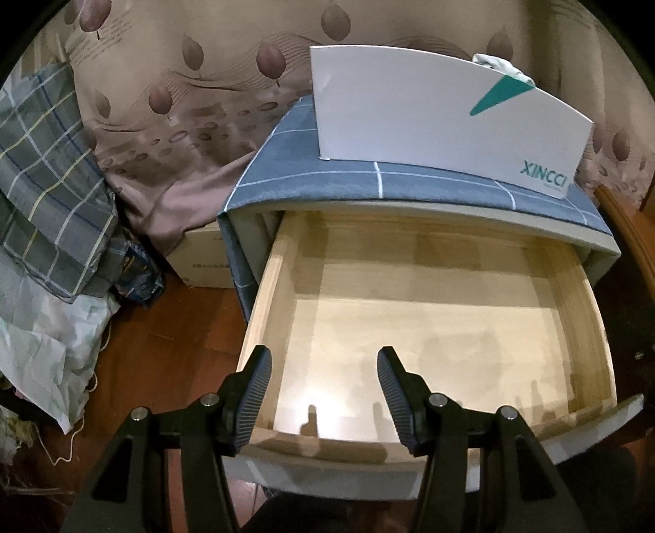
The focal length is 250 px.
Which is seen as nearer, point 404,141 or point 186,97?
point 404,141

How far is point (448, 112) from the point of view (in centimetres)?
15.9

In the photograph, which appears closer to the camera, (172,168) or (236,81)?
(236,81)

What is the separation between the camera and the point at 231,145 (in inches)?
19.95

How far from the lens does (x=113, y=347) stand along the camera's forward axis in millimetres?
617

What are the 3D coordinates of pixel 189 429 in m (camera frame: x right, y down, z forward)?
(-0.041, 0.045, 0.059)

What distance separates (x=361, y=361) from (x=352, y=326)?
0.136 feet

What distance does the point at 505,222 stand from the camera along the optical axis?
6.81 inches

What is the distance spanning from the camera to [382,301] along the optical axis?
0.955 feet

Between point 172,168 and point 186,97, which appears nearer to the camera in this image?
point 186,97

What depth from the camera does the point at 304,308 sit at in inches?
11.49

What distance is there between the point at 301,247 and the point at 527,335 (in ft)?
1.051

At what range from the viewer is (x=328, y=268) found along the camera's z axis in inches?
12.70

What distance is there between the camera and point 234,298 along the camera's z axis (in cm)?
69.8

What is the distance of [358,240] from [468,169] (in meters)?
0.183

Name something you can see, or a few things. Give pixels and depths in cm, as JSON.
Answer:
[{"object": "bedside cabinet", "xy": [423, 210], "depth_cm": 18.4}, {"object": "dark wood floor", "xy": [163, 335], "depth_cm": 63.9}]

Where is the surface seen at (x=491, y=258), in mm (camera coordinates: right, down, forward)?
(248, -35, 314)

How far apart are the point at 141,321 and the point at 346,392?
0.774 m
